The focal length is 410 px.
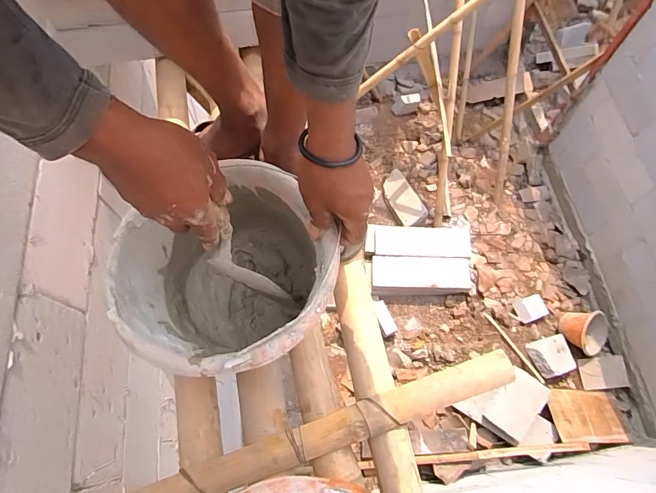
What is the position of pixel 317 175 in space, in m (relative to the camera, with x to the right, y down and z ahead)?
(-0.010, -0.064, 0.367)

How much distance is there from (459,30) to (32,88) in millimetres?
2751

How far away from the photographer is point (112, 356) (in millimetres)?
954

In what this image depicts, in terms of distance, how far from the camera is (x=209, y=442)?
54.5cm

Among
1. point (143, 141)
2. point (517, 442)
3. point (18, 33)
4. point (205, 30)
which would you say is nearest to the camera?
point (18, 33)

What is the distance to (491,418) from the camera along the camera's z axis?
2343mm

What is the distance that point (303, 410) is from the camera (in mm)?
560

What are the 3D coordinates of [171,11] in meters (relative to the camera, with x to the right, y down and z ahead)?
(-0.183, -0.275, 0.481)

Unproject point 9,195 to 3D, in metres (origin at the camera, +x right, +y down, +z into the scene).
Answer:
(-0.510, -0.081, 0.660)

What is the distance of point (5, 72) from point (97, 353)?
0.798 m

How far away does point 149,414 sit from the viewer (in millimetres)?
1122

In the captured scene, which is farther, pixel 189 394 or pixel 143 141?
pixel 189 394

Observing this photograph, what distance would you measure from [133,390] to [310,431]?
711 millimetres

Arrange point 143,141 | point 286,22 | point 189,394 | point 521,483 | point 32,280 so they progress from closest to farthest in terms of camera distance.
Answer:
1. point 143,141
2. point 286,22
3. point 189,394
4. point 32,280
5. point 521,483

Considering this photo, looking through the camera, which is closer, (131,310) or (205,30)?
(131,310)

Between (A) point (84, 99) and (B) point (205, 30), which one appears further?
(B) point (205, 30)

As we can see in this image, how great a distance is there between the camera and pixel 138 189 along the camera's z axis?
31.4 cm

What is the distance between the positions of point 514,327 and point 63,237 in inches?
98.31

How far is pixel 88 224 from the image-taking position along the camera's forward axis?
91.0cm

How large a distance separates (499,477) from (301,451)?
6.739 ft

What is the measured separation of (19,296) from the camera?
658 mm

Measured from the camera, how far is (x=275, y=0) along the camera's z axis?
0.414 meters

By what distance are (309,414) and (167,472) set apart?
881 millimetres
